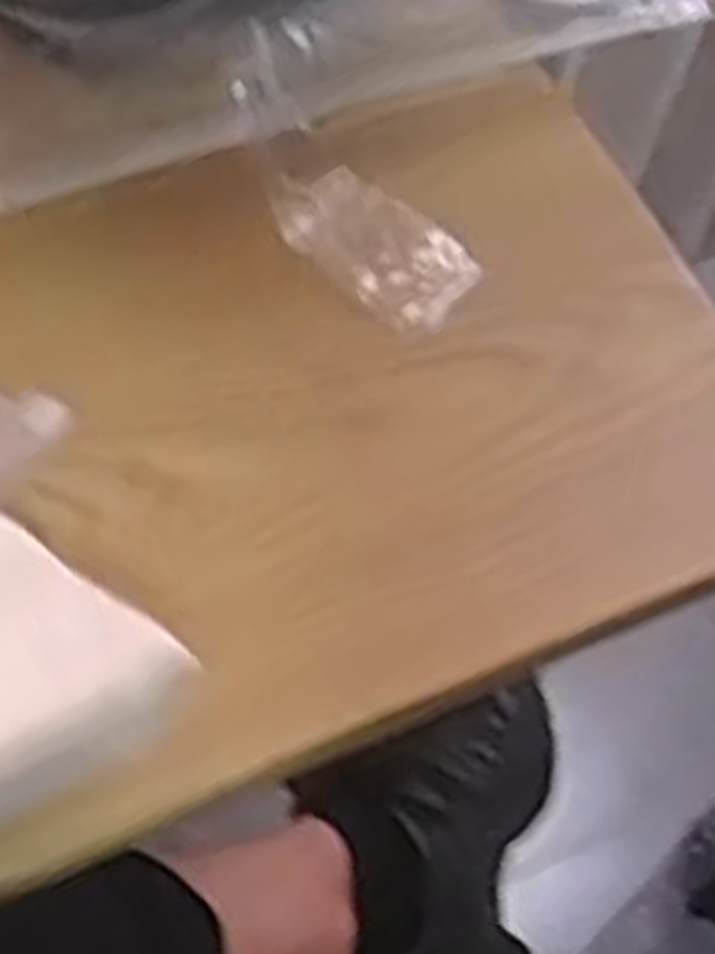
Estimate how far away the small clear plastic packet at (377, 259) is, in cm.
56.8
